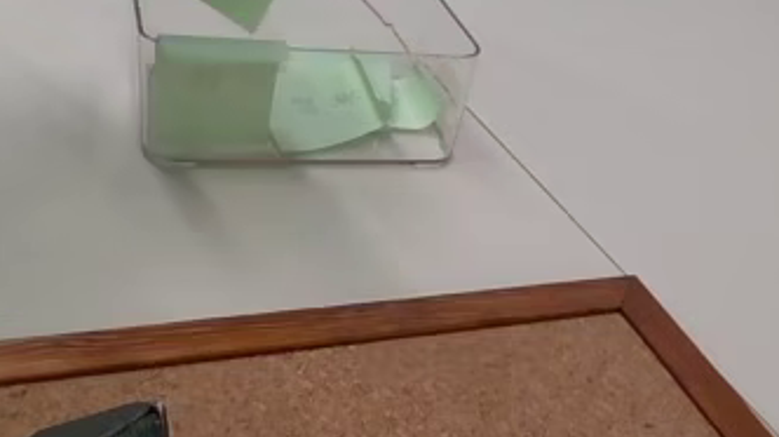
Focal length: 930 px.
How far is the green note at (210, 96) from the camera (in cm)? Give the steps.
Physical size ≈ 5.0 cm
Opposite edges: (148, 92), (272, 100)
Size in the image = √((272 - 148)² + (100 - 92)²) = 124 px
Distance from the camera = focal length · physical size / size in the image = 930 · 5.0 / 124 = 37.5 cm
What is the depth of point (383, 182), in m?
0.41
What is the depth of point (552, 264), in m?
0.38
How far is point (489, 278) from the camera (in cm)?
36.4
